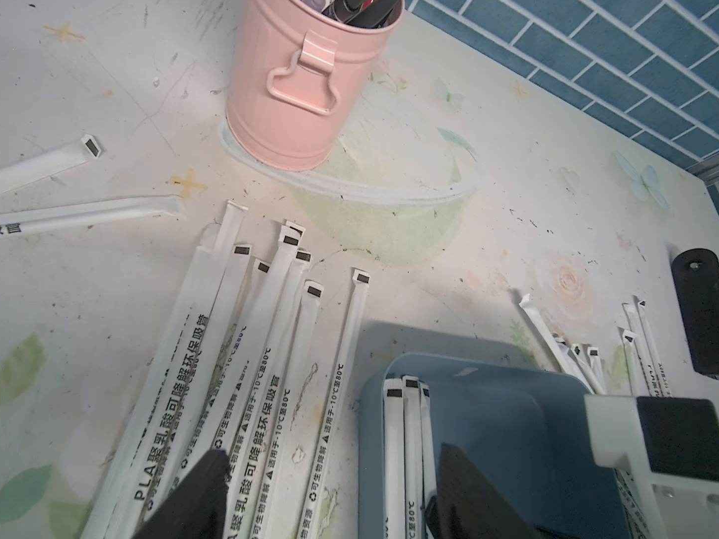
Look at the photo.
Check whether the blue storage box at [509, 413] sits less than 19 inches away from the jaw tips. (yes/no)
Yes.
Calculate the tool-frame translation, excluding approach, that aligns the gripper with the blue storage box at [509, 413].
5.6 inches right; 5.2 inches down.
